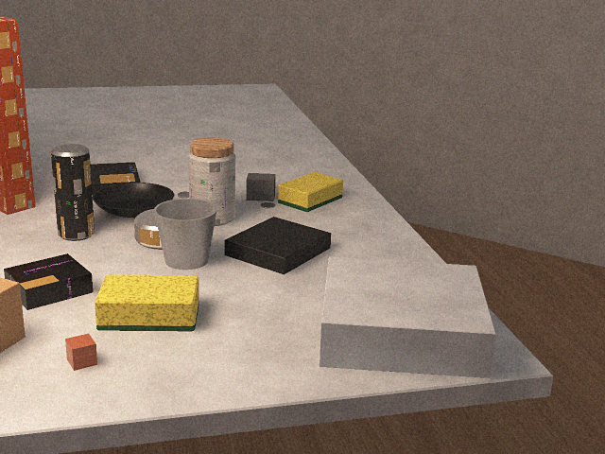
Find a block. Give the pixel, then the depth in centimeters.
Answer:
(81,351), 87.5 centimeters

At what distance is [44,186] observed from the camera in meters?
1.41

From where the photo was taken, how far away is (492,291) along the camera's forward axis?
2.93m

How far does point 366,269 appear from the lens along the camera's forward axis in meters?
1.01

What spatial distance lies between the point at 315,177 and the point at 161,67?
2742 millimetres

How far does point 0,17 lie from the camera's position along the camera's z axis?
1.23 metres

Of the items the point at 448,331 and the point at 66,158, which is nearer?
the point at 448,331

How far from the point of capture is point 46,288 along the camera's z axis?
1.01 metres

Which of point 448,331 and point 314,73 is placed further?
point 314,73

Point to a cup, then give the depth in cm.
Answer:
[185, 235], 109.2 cm

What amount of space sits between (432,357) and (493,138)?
2472 millimetres

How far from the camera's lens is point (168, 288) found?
3.221 ft

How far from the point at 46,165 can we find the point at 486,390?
97.2 cm

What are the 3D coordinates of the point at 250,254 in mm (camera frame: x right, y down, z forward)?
(-73, 39, 1141)

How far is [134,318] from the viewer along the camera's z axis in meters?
0.95

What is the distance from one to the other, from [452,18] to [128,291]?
249.2cm

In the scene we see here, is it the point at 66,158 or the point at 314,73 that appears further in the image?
the point at 314,73

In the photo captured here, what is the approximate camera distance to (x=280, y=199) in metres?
1.37

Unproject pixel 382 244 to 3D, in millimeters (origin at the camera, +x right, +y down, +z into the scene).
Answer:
(119, 26, 1226)
